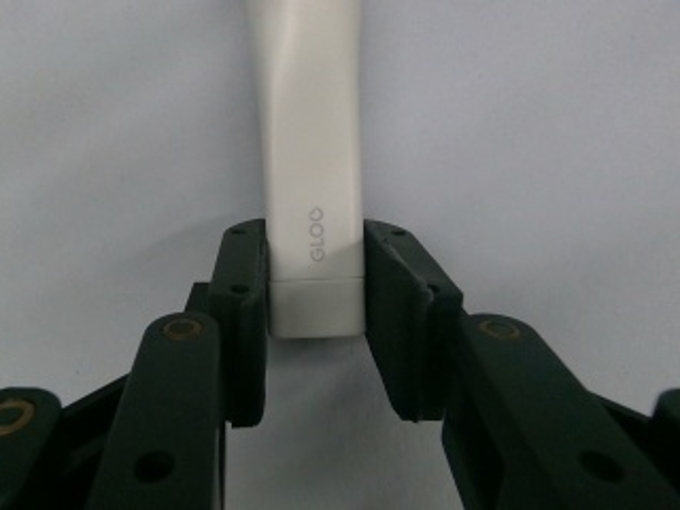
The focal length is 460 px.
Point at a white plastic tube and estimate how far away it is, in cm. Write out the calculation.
Pixel: (307, 28)
Edge pixels: (265, 169), (359, 167)
Apparent size = √((359 − 265)² + (169 − 167)²) = 94 px
True size ≈ 1.6 cm
Depth = focal length × true size ÷ apparent size = 460 × 1.6 ÷ 94 = 7.8 cm
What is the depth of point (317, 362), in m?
0.11
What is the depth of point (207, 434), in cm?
5.0
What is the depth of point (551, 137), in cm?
10.5
